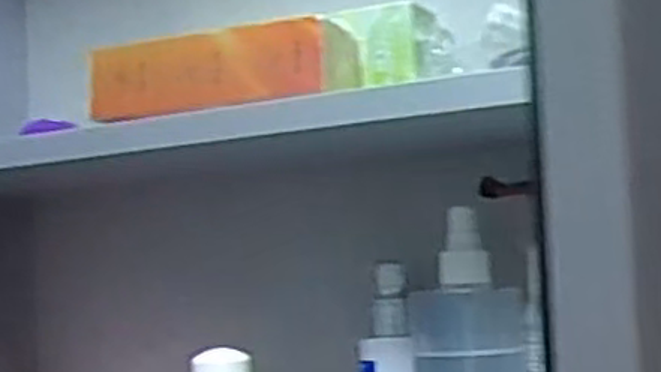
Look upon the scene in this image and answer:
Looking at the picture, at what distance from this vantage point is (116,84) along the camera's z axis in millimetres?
595

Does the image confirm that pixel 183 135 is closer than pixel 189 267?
Yes

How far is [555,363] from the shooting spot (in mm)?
199

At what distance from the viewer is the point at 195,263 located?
81.7 centimetres

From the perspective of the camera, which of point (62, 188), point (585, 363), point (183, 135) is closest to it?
point (585, 363)

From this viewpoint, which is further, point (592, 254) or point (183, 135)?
point (183, 135)

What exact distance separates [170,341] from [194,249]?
0.260ft

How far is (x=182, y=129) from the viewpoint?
53.8 centimetres

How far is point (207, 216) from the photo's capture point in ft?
2.626

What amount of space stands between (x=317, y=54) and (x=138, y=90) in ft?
0.370

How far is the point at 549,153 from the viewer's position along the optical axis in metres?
0.203

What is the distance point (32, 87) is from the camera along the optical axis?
811 millimetres

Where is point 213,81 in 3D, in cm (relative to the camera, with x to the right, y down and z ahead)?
(-6.3, -5.6, 57.7)

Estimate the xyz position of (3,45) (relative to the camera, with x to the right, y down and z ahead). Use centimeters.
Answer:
(-23.5, -10.0, 78.8)

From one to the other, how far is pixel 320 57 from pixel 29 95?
13.59 inches

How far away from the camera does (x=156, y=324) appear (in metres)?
0.826

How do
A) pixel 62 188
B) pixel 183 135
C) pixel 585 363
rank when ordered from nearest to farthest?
pixel 585 363 < pixel 183 135 < pixel 62 188

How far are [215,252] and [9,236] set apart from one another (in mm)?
149

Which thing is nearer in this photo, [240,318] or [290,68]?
[290,68]

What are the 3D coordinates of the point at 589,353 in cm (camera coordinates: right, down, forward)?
(5.1, 3.3, 19.3)

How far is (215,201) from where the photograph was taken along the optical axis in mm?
796

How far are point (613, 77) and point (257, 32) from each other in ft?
1.233

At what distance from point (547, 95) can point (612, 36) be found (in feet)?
0.056
